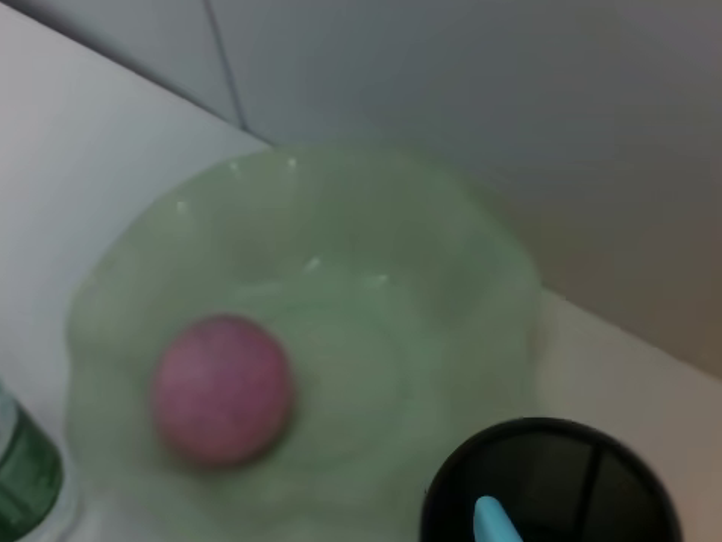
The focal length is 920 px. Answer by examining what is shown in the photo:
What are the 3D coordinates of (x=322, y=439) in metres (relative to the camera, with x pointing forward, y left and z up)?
(0.433, 0.018, -0.080)

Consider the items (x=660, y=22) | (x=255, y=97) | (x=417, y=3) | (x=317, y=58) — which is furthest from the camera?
(x=255, y=97)

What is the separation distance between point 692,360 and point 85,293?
0.286 m

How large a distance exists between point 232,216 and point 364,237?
0.226 feet

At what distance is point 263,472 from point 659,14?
25.8 cm

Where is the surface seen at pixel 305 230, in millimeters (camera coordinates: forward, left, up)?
(478, 29, 21)

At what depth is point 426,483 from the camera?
39.9 centimetres

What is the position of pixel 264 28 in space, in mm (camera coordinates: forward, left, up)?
(467, 49, 123)

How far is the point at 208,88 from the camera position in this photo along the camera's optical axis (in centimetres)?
55.5

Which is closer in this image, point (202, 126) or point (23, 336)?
point (23, 336)

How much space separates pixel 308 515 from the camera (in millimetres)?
404

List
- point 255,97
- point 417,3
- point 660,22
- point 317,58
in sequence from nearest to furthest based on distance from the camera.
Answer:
1. point 660,22
2. point 417,3
3. point 317,58
4. point 255,97

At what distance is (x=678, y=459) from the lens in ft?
1.358

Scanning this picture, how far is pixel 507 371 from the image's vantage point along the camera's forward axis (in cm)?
40.3

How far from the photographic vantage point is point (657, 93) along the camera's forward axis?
0.332 m

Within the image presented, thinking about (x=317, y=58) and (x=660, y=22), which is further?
(x=317, y=58)

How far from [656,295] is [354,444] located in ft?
0.502

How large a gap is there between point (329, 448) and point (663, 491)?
0.565 feet

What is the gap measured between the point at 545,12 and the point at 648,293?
0.148 meters

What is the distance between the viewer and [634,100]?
1.120 ft

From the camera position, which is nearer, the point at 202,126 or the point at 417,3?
the point at 417,3

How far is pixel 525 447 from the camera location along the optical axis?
0.329m

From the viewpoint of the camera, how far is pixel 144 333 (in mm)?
443
